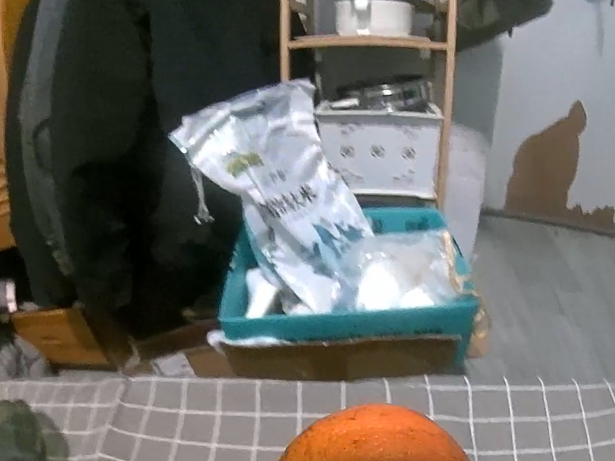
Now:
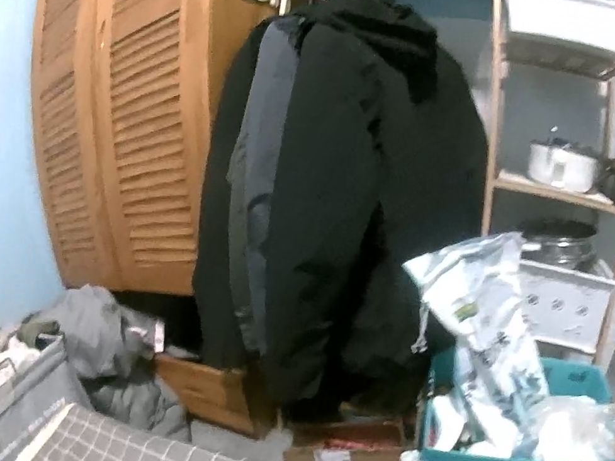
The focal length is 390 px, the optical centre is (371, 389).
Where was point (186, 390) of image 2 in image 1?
[43, 341]
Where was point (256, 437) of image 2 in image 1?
[113, 368]
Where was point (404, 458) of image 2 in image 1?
[210, 339]
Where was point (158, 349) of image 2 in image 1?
[12, 309]
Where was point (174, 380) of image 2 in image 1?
[31, 334]
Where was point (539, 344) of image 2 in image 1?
[365, 197]
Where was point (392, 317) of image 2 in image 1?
[185, 201]
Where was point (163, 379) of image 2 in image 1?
[23, 337]
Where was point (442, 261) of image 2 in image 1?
[208, 121]
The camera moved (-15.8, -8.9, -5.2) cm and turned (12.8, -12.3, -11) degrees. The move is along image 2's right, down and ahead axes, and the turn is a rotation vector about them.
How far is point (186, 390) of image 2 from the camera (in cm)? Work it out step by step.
Same point in image 1: (43, 341)
Lens distortion: too large to triangulate
Depth by eye ≈ 102.0 cm
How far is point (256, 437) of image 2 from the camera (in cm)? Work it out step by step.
Same point in image 1: (113, 368)
Lens distortion: too large to triangulate
Depth by eye ≈ 104.2 cm
